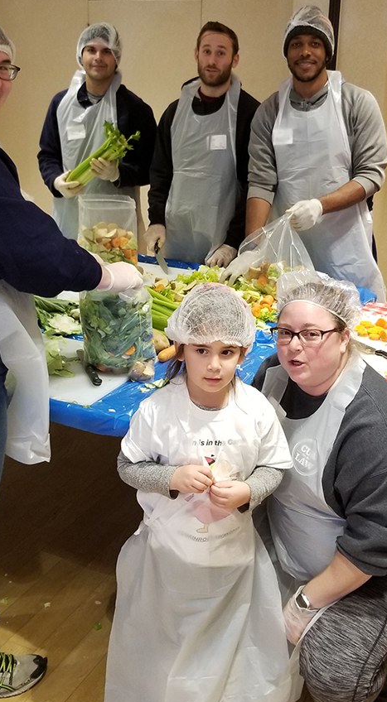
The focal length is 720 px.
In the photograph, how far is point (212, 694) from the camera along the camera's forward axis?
1763 mm

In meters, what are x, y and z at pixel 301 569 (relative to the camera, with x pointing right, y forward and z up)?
(0.28, 1.88, -0.56)

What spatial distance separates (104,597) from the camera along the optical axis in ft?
7.61

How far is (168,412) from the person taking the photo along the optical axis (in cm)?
167

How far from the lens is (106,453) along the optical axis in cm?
321

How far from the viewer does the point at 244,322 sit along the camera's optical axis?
1.59 m

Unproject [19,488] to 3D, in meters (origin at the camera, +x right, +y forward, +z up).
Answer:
(-0.70, 2.92, -0.55)

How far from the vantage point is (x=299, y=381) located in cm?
169

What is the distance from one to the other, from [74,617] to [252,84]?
12.6 ft

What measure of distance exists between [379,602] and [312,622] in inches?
6.6

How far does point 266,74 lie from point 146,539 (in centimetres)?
391

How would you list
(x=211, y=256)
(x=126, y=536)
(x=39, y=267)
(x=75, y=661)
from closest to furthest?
1. (x=39, y=267)
2. (x=75, y=661)
3. (x=126, y=536)
4. (x=211, y=256)

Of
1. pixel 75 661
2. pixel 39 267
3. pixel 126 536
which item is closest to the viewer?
pixel 39 267

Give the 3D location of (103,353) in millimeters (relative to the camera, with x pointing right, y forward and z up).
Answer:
(-254, 2021, -5)

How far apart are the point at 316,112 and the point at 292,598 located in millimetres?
1910

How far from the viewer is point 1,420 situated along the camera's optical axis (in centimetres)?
173

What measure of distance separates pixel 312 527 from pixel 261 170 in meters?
1.70

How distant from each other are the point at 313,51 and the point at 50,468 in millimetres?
2015

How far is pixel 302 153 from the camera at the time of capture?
292 centimetres

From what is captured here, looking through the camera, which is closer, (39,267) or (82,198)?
(39,267)

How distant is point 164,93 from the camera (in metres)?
5.17

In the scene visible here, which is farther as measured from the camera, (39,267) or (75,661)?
(75,661)
